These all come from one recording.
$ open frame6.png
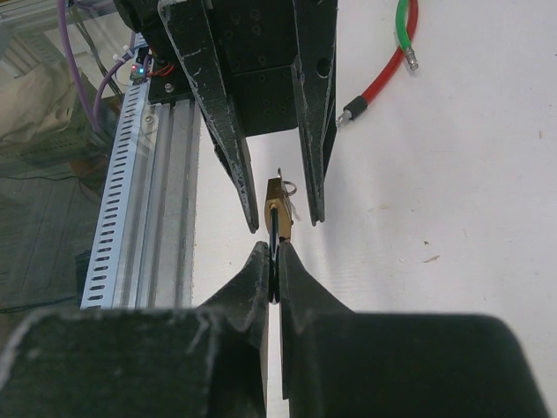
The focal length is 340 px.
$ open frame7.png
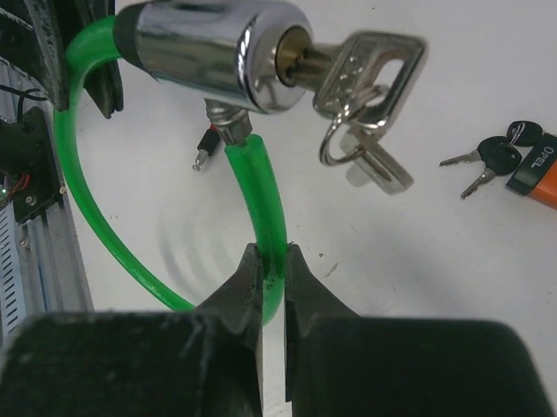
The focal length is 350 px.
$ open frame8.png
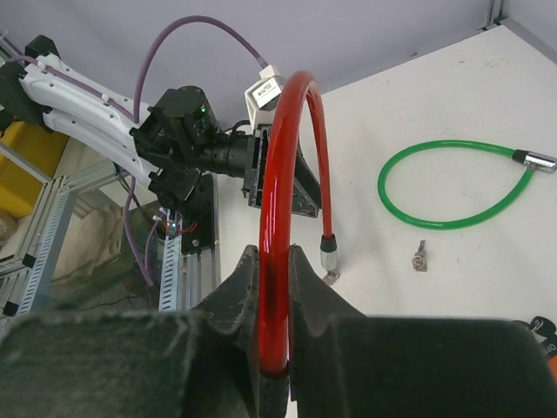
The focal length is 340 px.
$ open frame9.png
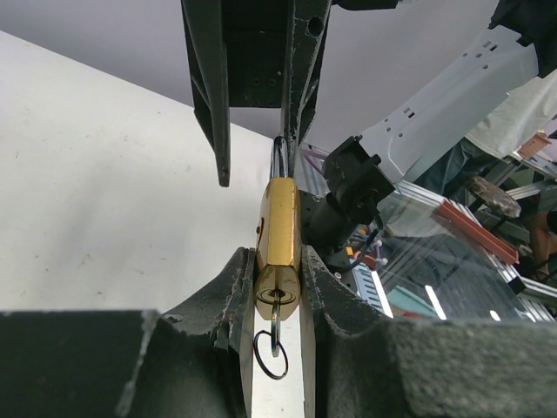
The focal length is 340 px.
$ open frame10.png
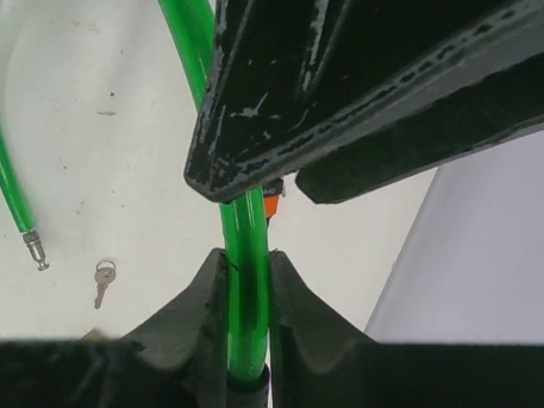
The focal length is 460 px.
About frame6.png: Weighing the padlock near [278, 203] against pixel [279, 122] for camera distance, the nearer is the padlock near [278, 203].
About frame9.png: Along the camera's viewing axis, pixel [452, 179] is 74.3 inches out.
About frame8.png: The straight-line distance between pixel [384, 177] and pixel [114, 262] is 31.5 inches.
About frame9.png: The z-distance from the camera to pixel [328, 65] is 25.7 inches.
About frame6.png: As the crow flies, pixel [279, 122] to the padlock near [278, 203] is 3.0 inches.
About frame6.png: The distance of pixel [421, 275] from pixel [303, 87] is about 8.4 inches.
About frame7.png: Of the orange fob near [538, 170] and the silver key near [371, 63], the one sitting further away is the orange fob.
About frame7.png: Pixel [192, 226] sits 14.0 inches from the camera.
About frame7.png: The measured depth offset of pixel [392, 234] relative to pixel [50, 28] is 5.9 inches.
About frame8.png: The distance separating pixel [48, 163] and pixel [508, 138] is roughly 119.3 inches.
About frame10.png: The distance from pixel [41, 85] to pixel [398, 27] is 13.6 inches.
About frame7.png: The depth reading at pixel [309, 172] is 13.1 inches.
